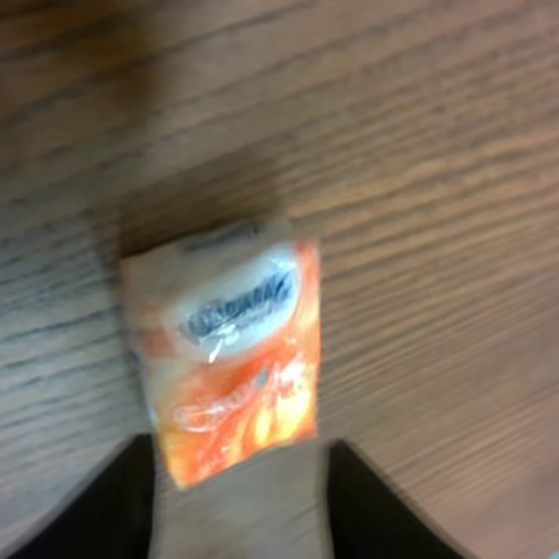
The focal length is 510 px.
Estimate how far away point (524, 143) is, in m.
0.177
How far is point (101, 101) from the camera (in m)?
0.119
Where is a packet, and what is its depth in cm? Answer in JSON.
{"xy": [221, 289], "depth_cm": 12.4}
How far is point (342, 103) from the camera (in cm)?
14.3
